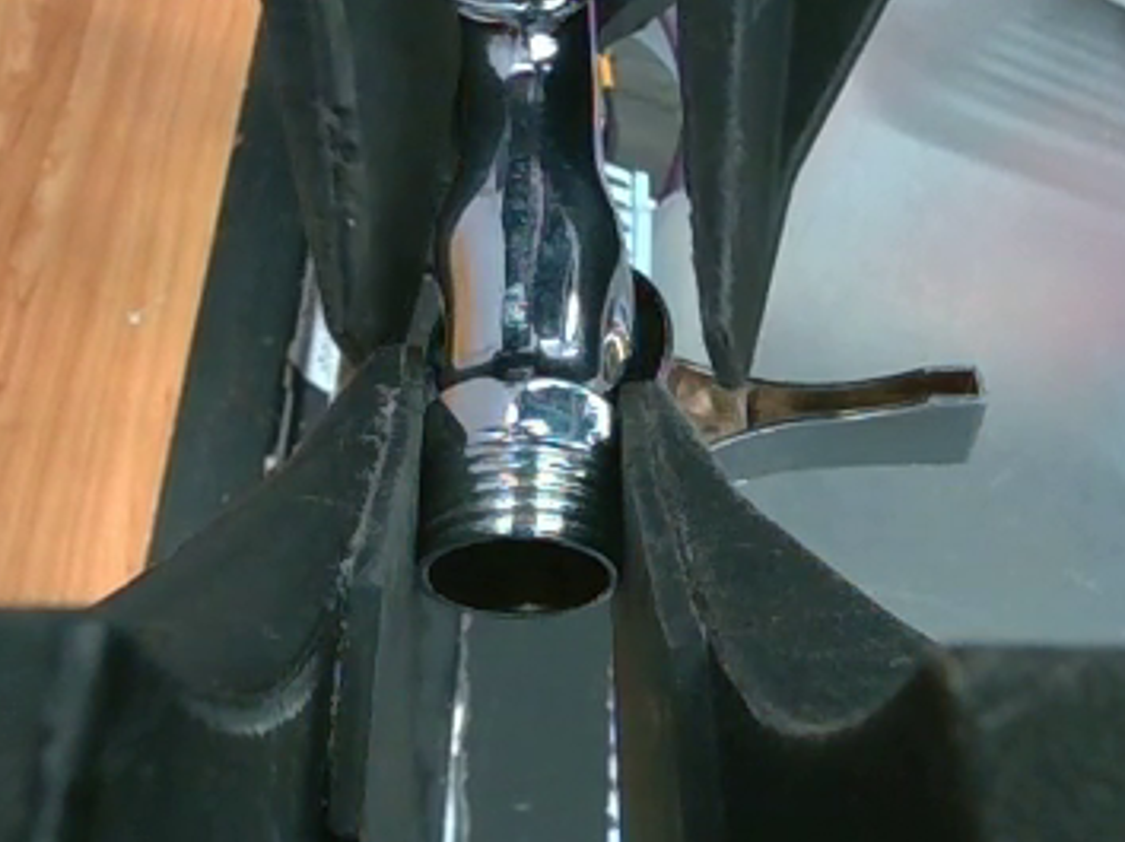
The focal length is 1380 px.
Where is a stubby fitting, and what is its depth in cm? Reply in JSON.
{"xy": [522, 459], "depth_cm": 11.9}
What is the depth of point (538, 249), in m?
0.14
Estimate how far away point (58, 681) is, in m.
0.03
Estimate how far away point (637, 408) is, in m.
0.13
